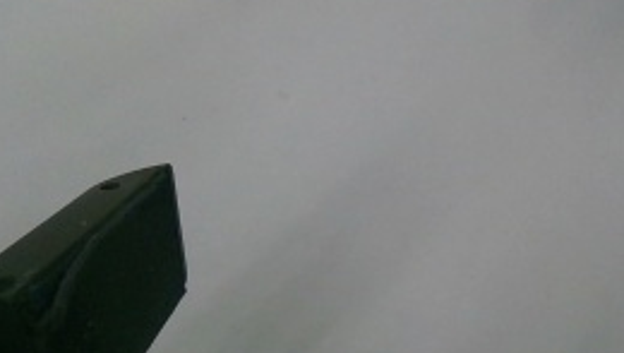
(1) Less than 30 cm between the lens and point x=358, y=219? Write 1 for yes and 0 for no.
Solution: 1
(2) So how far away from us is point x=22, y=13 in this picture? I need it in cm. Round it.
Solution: The camera is 20 cm from point x=22, y=13.
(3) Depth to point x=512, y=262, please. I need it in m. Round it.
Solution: About 0.17 m from the camera.
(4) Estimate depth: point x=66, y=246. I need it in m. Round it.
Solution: 0.07 m, roughly.
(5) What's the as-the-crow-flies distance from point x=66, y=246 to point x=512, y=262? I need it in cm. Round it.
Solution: It comes to 14 cm.
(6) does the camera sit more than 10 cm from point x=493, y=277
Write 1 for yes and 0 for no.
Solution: 1
